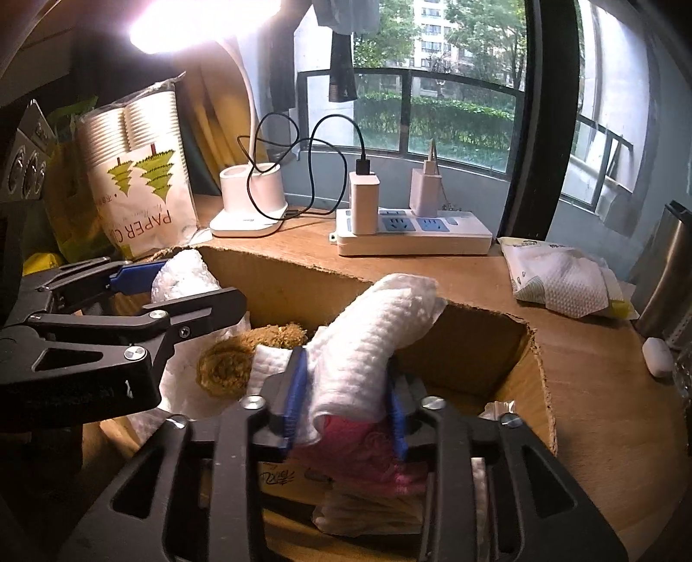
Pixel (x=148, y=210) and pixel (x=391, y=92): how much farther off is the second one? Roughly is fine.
113 mm
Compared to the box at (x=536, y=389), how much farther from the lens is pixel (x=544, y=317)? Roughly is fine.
113 mm
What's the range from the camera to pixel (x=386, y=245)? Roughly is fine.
282 mm
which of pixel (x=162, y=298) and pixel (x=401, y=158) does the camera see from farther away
pixel (x=401, y=158)
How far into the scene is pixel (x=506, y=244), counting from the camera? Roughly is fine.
283 mm
